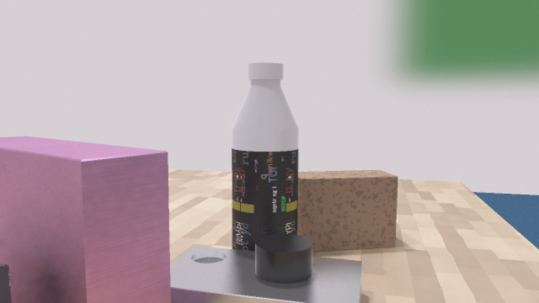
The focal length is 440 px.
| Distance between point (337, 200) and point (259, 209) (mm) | 101 millimetres |
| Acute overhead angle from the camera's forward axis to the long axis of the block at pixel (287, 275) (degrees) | 76° |
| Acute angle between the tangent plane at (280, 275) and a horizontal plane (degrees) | 90° |
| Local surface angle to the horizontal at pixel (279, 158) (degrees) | 90° |
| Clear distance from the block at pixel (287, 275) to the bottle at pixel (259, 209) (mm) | 7 millimetres |
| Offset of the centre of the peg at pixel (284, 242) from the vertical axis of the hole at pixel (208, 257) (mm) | 64 millimetres |
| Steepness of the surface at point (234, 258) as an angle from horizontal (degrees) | 0° |
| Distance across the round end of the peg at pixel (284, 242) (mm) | 40 millimetres |
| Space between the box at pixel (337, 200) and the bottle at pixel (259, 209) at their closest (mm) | 19 millimetres |
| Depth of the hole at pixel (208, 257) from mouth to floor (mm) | 5 millimetres |
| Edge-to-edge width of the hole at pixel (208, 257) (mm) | 27 millimetres |
